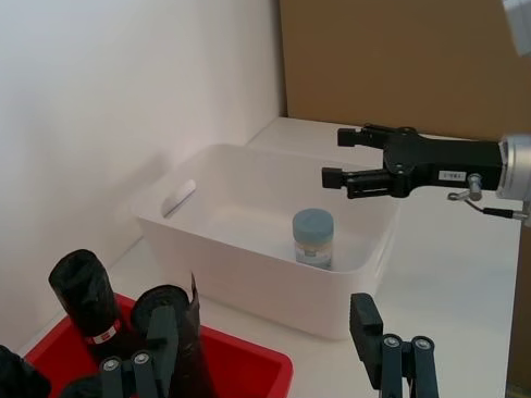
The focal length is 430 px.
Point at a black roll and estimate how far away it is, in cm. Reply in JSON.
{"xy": [2, 386], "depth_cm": 30.1}
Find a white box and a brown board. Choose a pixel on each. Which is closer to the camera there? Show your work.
White box: at (215, 218), depth: about 66.9 cm
Brown board: at (397, 40), depth: about 76.4 cm
Compare the depths: 66.9 < 76.4
Closer: white box
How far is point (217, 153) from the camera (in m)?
0.648
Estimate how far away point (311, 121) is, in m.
0.925
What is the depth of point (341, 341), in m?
0.458
